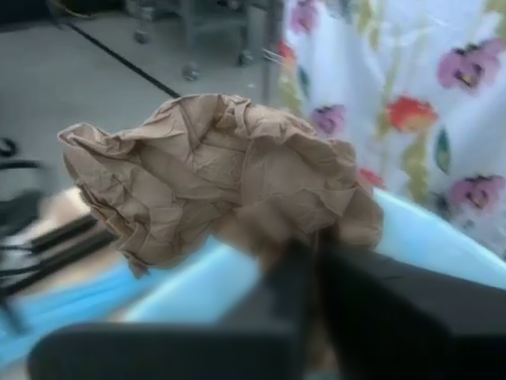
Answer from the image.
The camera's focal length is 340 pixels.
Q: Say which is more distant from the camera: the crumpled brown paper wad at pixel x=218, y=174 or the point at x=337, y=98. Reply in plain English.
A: the point at x=337, y=98
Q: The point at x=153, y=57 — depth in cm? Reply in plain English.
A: Somewhere near 337.5 centimetres.
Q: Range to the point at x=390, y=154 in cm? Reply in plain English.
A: I'd say 120.5 centimetres.
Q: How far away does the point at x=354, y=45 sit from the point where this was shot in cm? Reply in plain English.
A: Somewhere near 113.4 centimetres.
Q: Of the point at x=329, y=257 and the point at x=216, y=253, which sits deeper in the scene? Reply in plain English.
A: I think the point at x=216, y=253.
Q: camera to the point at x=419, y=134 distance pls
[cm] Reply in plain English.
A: 108.0 centimetres from the camera.
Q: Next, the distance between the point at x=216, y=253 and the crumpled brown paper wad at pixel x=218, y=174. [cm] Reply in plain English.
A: Roughly 12.0 centimetres in a straight line.
